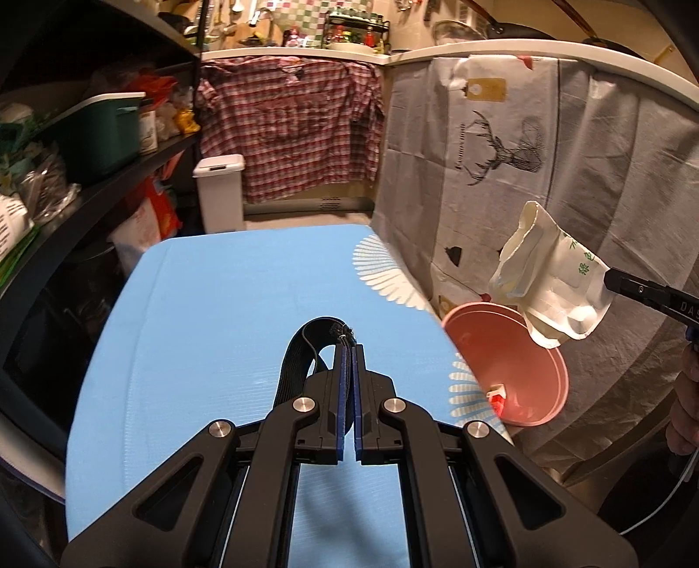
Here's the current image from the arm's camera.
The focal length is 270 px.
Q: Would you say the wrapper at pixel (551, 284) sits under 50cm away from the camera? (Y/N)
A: Y
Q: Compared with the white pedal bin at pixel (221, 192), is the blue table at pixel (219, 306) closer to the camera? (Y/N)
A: Y
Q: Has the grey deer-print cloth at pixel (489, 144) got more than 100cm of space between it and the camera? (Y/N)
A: N
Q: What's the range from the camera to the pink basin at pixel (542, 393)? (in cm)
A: 35.8
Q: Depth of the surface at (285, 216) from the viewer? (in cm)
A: 128.9
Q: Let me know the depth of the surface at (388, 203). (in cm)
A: 109.1
